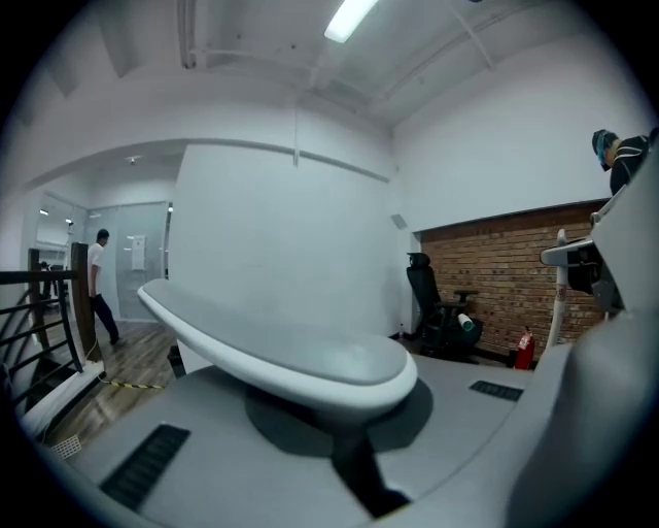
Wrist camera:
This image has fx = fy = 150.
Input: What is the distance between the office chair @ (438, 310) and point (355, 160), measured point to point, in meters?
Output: 1.746 m
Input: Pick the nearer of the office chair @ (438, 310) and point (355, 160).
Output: The office chair @ (438, 310)
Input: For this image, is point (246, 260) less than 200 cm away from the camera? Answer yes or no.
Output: Yes
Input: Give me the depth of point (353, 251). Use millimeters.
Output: 1581 mm
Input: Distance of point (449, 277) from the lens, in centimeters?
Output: 149.8 cm
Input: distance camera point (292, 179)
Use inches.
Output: 51.3 in
